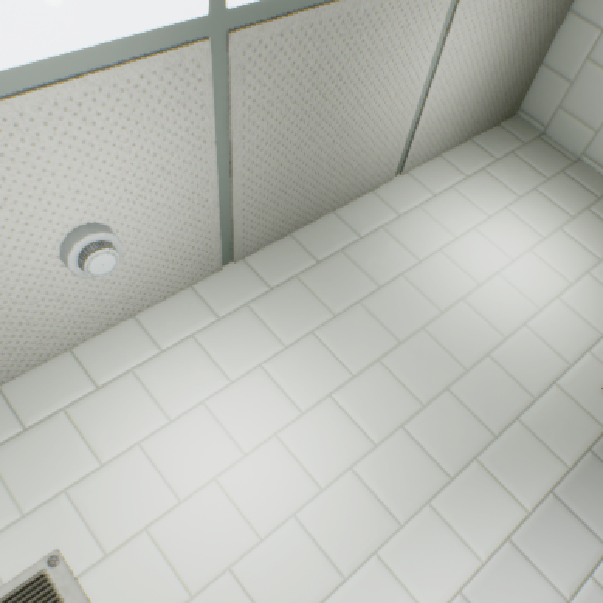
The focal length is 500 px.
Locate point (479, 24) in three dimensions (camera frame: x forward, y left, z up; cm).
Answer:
(213, -71, 107)

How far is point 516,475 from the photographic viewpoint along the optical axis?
5.38 ft

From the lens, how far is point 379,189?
2.46m

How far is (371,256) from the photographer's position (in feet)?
7.20

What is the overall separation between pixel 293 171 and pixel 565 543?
161cm

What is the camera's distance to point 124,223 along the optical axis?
5.15ft

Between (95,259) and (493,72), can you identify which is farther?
(493,72)

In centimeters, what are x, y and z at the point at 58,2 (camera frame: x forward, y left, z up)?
(110, 48, 58)

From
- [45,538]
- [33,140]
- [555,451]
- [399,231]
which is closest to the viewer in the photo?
[33,140]

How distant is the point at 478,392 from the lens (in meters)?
1.83

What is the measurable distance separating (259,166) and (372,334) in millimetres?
737

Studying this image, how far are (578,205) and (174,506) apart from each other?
237 cm

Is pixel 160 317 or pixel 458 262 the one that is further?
pixel 458 262

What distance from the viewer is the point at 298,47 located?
158cm

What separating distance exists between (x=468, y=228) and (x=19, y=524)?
6.96ft

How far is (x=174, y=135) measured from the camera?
149cm

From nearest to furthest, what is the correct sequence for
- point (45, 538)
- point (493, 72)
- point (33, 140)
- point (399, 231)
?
point (33, 140) < point (45, 538) < point (399, 231) < point (493, 72)

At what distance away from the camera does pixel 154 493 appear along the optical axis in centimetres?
149

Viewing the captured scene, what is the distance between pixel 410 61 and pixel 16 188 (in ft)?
4.72

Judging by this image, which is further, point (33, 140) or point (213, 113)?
point (213, 113)

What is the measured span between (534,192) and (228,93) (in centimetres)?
173

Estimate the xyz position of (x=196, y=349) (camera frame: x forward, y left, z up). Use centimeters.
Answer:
(182, 38, -19)

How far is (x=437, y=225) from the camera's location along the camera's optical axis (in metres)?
2.36
